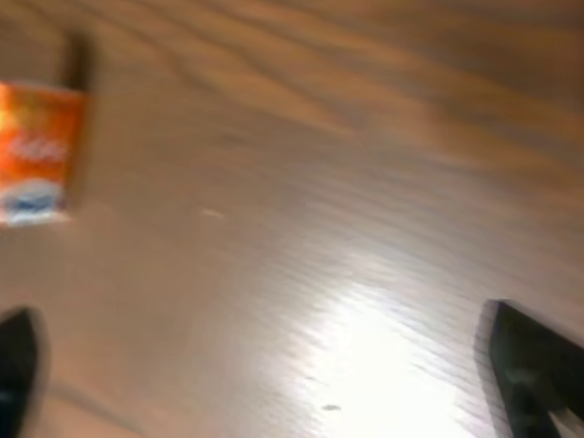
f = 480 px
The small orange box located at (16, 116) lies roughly 19 centimeters from the fingertips.
